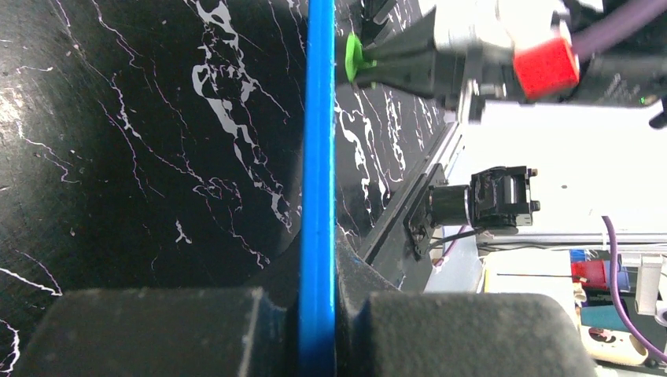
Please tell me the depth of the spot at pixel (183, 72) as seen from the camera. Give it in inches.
8

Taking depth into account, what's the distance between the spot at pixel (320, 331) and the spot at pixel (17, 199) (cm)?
15

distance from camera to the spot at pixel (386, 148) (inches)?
17

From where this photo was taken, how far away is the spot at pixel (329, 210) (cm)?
6

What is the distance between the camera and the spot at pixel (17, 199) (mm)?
138

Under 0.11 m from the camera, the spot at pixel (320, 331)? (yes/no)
yes

